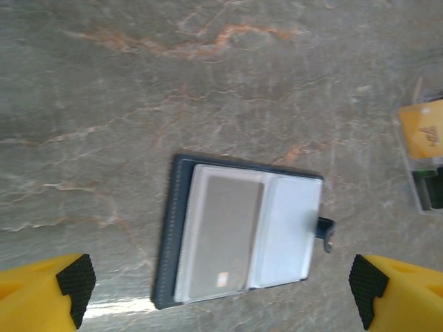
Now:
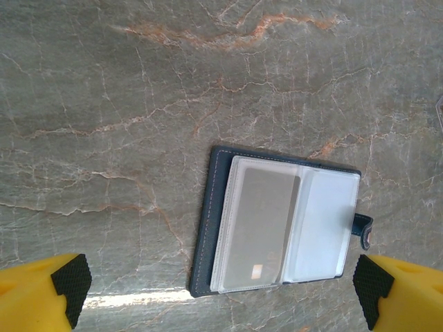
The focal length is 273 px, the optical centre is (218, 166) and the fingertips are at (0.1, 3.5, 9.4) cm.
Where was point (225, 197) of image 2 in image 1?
[188, 206]
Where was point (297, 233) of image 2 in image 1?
[263, 239]
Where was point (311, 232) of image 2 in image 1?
[276, 237]
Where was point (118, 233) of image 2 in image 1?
[75, 247]
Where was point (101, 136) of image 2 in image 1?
[54, 146]
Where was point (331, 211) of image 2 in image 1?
[295, 215]
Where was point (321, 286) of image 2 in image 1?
[287, 289]
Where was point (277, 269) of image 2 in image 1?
[244, 275]
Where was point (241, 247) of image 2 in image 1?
[205, 256]
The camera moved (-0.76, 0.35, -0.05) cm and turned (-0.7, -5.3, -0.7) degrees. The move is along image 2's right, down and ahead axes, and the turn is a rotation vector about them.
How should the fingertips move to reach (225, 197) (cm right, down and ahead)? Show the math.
Same point in image 1: (188, 206)
Lens distortion: small
Corrected for the turn = (188, 206) rotated by (0.7, 5.3, 0.7) degrees = (213, 202)
Disparity in x = 213 - 225 = -12 px
Pixels from centre = 213 - 218 = -5 px
Depth = (focal length × move right - pixels from centre × move ahead) / disparity = (273 × (-0.76) - (-5) × (-0.05)) / (-12) = (-207.48 - 0.25) / (-12) = -207.73 / (-12) = 17.3 cm
Right of the camera = (x - centre x) × depth / focal length = (225 - 218) × 17.3 / 273 = 0.4 cm
Down from the camera = (y - centre y) × depth / focal length = (197 - 166) × 17.3 / 273 = 2.0 cm
Offset = (right, down, depth) - fingertips = (0.4, 2.0, 17.3) - (0.1, 3.5, 9.4) = (0.3, -1.5, 7.9) cm
Would the fingertips close on that exact spot? no
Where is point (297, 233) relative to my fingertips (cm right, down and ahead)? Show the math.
Same point in image 1: (263, 239)
Lens distortion: small
Corrected for the turn = (263, 239) rotated by (0.7, 5.3, 0.7) degrees = (288, 238)
Disparity in x = 288 - 297 = -9 px, too small to triangulate
Estimated depth ≈ 21.6 cm
Right of the camera = (x - centre x) × depth / focal length = (297 - 218) × 21.6 / 273 = 6.3 cm
Down from the camera = (y - centre y) × depth / focal length = (233 - 166) × 21.6 / 273 = 5.3 cm
Offset = (right, down, depth) - fingertips = (6.3, 5.3, 21.6) - (0.1, 3.5, 9.4) = (6.2, 1.8, 12.2) cm
Would the fingertips close on that exact spot? no
